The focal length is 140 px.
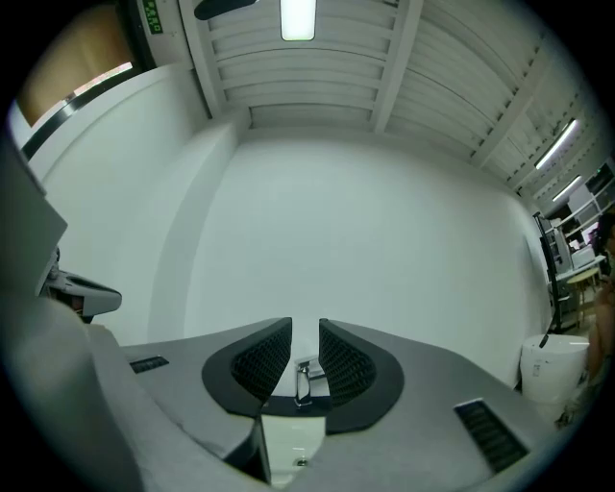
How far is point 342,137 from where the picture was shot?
4.012 feet

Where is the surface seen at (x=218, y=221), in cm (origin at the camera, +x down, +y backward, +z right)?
(-14.4, -78.5, -52.5)

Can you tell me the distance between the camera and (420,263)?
695 millimetres

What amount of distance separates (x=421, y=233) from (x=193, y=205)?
1374mm

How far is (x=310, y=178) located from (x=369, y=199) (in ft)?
1.37

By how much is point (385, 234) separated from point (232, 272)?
2.772 ft

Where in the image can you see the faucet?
(303, 381)

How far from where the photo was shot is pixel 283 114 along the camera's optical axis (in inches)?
53.71

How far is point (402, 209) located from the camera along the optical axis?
33.64 inches

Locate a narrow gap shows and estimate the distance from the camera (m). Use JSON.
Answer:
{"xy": [305, 326], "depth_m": 0.574}

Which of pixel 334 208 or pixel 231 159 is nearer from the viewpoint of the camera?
pixel 334 208

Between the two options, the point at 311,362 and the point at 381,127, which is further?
the point at 381,127

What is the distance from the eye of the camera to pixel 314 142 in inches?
45.65

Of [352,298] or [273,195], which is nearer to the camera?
[352,298]

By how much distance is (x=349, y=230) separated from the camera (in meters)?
0.77

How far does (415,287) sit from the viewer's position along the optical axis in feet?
2.10

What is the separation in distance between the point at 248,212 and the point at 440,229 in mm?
1278

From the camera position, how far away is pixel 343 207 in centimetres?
84.1

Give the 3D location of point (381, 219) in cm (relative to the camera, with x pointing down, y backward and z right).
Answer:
(-15.7, -81.1, 45.3)
